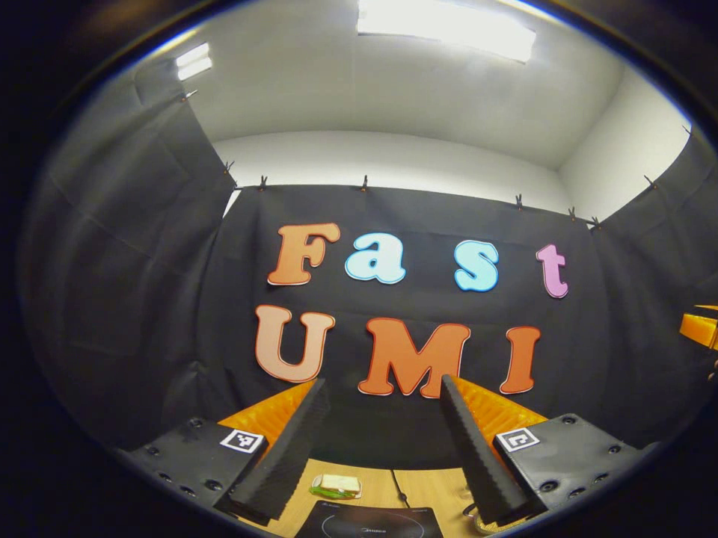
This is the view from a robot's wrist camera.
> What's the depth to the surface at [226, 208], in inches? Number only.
41
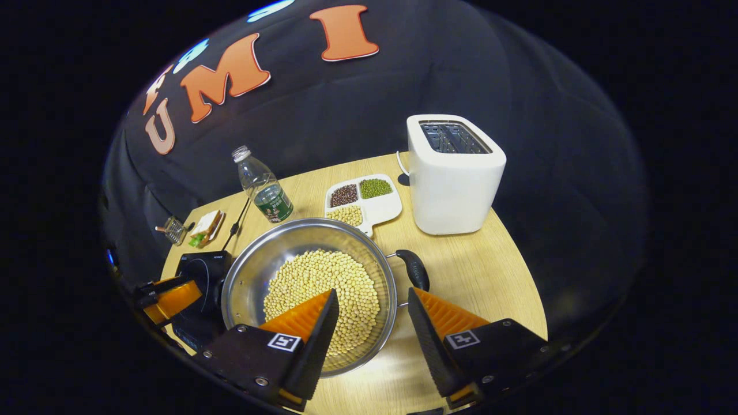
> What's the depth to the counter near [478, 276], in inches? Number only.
9
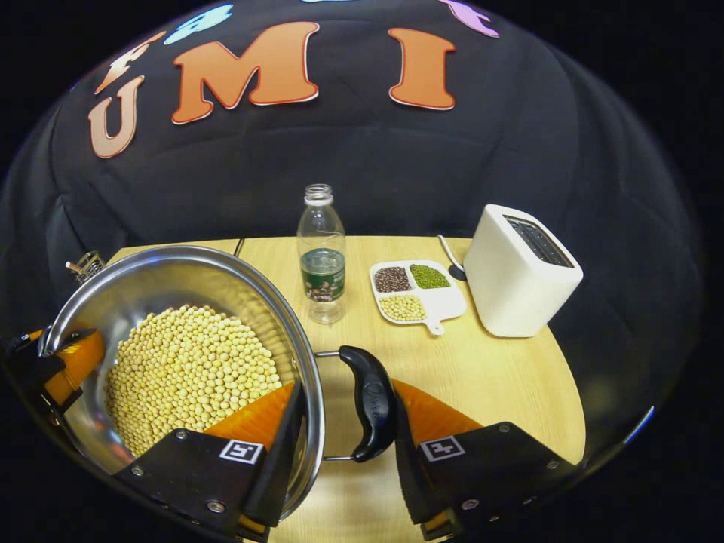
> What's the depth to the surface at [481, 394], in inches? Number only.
10
